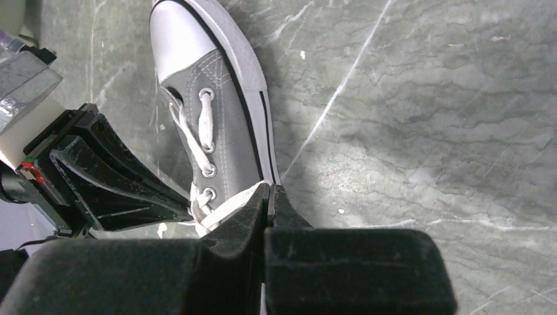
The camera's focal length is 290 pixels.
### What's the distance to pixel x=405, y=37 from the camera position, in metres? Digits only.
0.149

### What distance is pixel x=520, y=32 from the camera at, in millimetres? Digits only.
124

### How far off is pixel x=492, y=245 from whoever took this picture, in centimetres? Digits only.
15.0

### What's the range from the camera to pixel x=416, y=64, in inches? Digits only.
5.9

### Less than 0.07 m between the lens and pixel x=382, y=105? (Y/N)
N.

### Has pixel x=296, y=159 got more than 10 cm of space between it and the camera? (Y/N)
Y.

